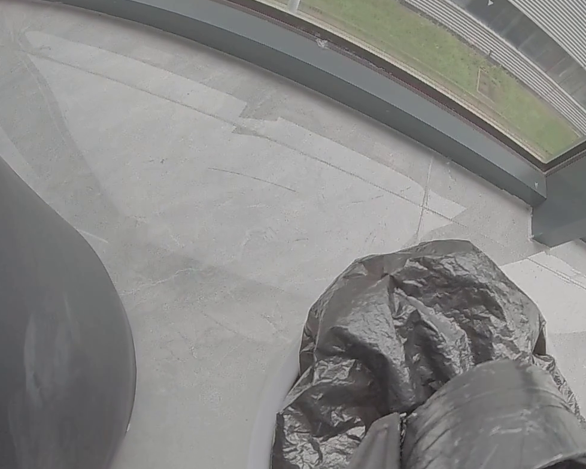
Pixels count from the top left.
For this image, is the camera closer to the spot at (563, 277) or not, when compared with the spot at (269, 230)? no
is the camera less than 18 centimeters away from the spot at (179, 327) no
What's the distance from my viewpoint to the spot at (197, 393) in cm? 33.3
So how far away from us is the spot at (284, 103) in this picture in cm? 47.0
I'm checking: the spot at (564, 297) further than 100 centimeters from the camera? no
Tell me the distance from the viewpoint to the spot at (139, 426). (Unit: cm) 31.1
